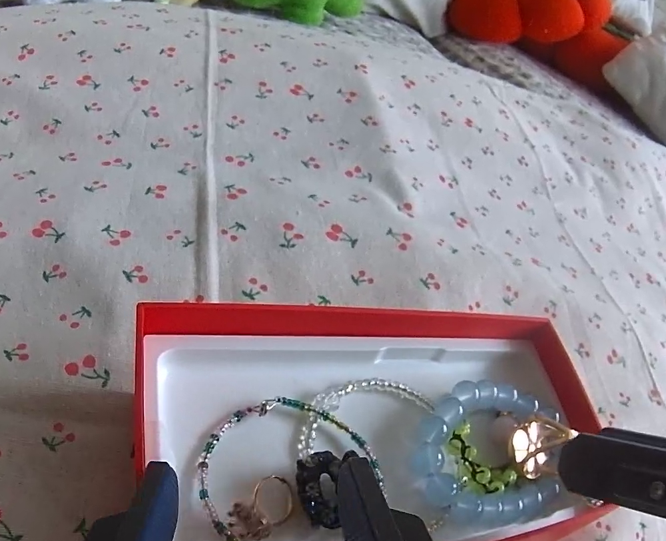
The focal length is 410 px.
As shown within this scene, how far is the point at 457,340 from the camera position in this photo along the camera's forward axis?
20.5 centimetres

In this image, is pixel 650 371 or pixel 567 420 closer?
pixel 567 420

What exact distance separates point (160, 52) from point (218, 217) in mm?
177

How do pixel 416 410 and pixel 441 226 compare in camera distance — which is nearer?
pixel 416 410

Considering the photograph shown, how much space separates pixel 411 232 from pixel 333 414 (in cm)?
15.6

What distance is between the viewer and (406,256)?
28.3 cm

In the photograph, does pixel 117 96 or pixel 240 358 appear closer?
pixel 240 358

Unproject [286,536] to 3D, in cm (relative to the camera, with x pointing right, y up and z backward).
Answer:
(-1.2, -7.8, -12.9)

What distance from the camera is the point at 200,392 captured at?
6.15 inches

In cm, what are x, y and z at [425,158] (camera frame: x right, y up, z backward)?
(7.3, 8.8, -37.3)

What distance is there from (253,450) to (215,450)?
0.013 m

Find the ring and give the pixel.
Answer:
(266,507)

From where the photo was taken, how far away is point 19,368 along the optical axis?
17.0 centimetres

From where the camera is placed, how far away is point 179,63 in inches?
13.54

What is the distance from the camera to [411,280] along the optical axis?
27.5 centimetres

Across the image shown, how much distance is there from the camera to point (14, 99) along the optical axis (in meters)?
0.281

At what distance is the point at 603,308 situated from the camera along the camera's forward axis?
0.325 m

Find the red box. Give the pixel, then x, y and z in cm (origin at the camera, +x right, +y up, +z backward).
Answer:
(556,350), at (10.4, -3.3, -20.9)

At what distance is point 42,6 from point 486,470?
0.477 meters
